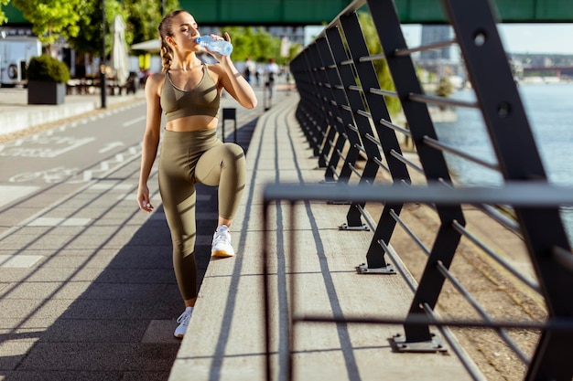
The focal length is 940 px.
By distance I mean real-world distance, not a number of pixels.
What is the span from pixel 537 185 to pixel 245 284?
307cm

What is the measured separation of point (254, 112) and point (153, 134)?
27.5 m

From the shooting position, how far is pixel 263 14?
172ft

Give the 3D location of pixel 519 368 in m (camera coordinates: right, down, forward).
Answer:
(1.69, 1.30, 6.84)

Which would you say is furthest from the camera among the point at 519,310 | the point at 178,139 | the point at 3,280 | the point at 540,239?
the point at 519,310

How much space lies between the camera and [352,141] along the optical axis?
7.13m

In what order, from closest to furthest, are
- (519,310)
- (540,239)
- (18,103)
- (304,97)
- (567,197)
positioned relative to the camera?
(567,197) < (540,239) < (519,310) < (304,97) < (18,103)

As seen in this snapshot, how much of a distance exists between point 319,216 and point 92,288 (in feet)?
5.62

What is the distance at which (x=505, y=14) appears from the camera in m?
48.0

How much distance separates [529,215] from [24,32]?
78181 millimetres

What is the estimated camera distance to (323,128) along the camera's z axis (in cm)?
1134

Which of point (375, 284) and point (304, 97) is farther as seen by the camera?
point (304, 97)

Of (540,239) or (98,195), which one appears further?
(98,195)

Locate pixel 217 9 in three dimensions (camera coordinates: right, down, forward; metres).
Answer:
(-3.88, -10.18, 52.84)

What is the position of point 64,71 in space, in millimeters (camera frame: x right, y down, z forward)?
(-6451, -3458, 27344)

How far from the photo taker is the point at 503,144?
236 centimetres

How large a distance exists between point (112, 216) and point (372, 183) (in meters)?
4.91

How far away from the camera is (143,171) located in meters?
4.91

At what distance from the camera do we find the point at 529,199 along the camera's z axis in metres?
1.71

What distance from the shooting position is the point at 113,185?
12117 mm

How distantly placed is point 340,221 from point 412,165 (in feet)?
8.75

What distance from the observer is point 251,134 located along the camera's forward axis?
21422 millimetres
